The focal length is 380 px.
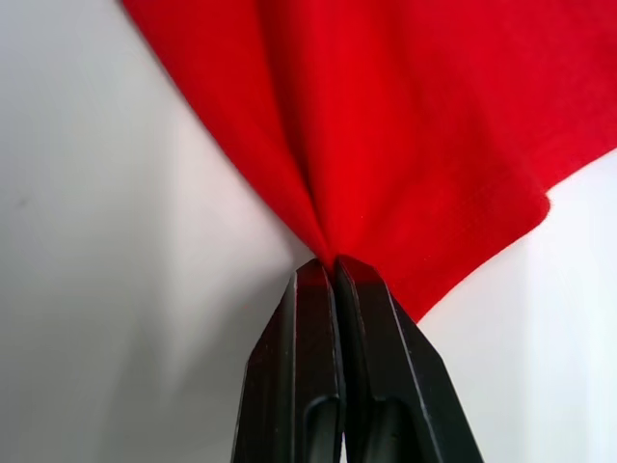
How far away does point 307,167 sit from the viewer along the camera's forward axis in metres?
0.096

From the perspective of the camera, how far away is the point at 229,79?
0.312ft

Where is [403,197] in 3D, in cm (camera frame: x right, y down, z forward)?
(2.6, -0.9, 10.3)

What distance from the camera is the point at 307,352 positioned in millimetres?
60

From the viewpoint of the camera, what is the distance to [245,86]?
96mm

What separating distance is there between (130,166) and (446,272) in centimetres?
8.5

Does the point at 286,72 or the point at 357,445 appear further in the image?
the point at 286,72

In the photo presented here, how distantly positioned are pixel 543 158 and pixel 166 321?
0.400ft

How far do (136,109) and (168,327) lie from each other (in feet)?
0.171

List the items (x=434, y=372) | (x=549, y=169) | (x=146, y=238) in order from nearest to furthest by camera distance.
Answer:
(x=434, y=372)
(x=146, y=238)
(x=549, y=169)

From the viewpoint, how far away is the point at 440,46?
11.2 centimetres

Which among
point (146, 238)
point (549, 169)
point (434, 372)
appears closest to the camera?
point (434, 372)

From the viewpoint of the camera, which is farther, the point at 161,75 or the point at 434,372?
the point at 161,75

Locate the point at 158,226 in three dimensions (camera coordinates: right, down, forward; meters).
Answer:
(-0.035, -0.001, 0.087)

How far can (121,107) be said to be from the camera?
3.52 inches

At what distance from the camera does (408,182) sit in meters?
0.104

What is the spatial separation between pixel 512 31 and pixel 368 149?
0.075 m

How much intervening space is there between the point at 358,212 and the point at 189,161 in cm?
4.4

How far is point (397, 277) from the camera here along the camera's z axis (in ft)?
0.323

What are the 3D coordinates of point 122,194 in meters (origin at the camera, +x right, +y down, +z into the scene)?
(-0.043, -0.008, 0.086)

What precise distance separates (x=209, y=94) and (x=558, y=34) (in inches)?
5.05

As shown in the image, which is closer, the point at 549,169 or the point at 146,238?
the point at 146,238

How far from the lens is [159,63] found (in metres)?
0.090
